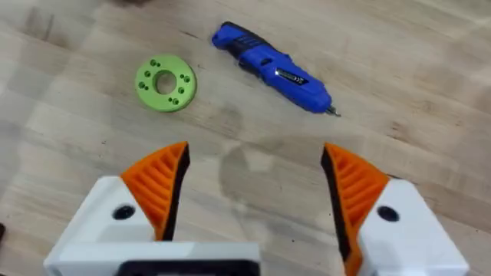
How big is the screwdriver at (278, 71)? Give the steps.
Actual size ≈ 21.8 cm
Endpoints: (217, 29), (334, 109)
Size in the image = √((334 − 217)² + (109 − 29)²) = 142 px
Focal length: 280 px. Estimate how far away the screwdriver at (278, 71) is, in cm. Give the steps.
Depth = focal length × actual size ÷ size in the image = 280 × 21.8 ÷ 142 = 43.0 cm
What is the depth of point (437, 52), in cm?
45.2
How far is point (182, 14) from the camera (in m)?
0.448
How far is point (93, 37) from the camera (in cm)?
44.4
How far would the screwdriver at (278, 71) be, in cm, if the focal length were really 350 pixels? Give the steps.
Depth = focal length × actual size ÷ size in the image = 350 × 21.8 ÷ 142 = 53.7 cm
